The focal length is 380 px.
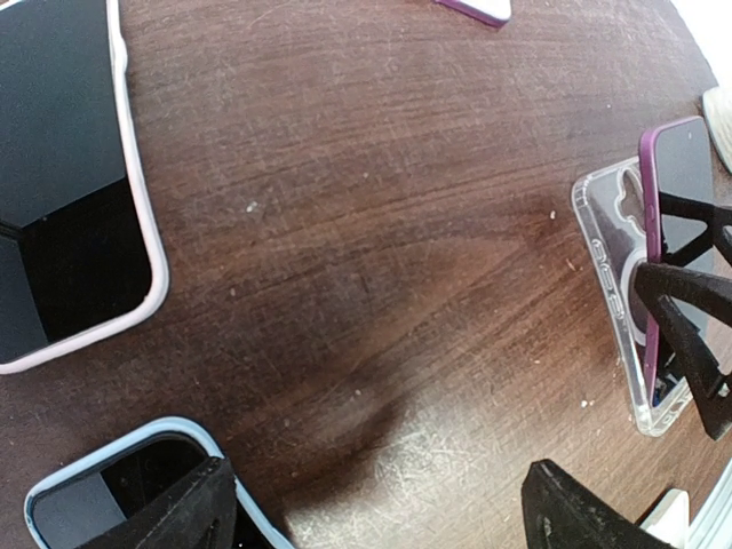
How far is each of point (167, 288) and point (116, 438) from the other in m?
0.053

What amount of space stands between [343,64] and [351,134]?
1.32 inches

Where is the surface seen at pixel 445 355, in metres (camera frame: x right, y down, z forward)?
(0.025, 0.025, 0.138)

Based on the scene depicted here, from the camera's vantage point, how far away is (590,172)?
17.8 cm

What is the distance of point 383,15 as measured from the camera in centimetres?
14.8

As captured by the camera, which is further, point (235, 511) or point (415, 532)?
point (415, 532)

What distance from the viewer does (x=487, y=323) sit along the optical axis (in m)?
0.145

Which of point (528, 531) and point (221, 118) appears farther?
point (221, 118)

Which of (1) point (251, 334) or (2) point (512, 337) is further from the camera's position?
(2) point (512, 337)

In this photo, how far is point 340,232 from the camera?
13.0cm

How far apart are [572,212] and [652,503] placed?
19.4 centimetres

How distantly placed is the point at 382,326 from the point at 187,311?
0.065 meters

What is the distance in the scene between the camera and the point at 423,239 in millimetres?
140

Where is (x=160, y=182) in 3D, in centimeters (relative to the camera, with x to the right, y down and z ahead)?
(-7.2, -3.5, 11.2)

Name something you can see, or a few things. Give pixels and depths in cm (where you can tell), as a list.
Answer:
- clear phone case [606, 263]
- white-edged phone [69, 172]: 9.1 cm
- light-blue cased phone [100, 483]: 8.7 cm
- purple phone [675, 172]: 13.9 cm

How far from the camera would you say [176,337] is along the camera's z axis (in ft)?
0.358

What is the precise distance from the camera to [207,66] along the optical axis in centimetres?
12.0

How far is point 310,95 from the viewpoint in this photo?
13.2cm
